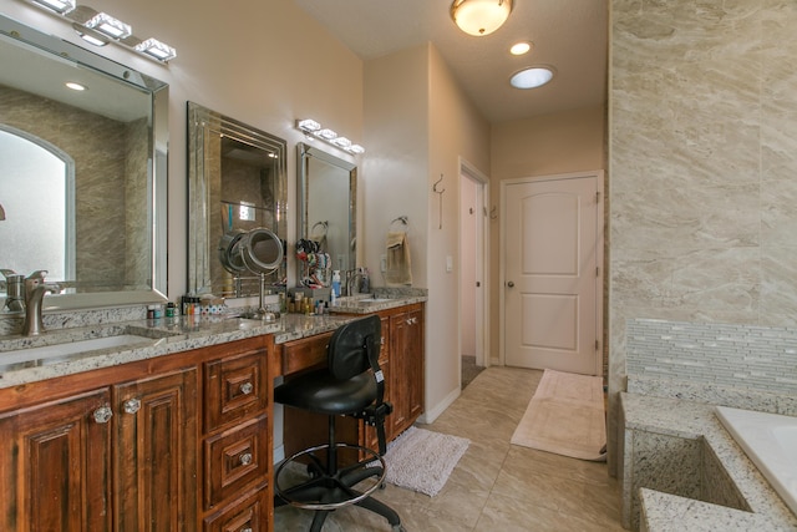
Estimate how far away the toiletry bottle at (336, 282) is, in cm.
257.4
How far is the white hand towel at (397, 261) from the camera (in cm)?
268.8
